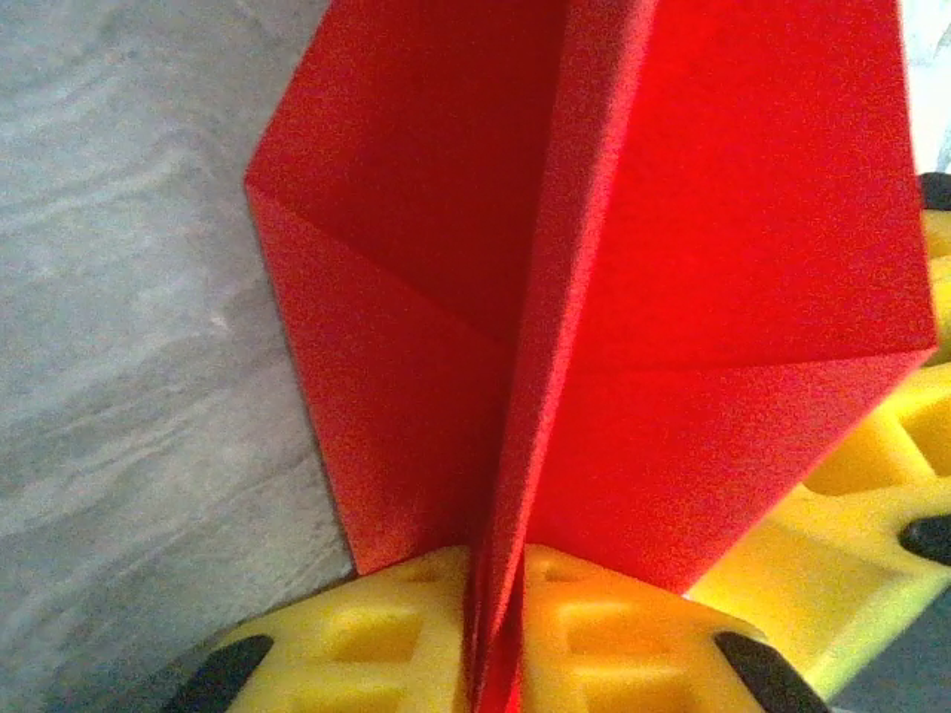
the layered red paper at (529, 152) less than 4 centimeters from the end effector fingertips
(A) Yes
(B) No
B
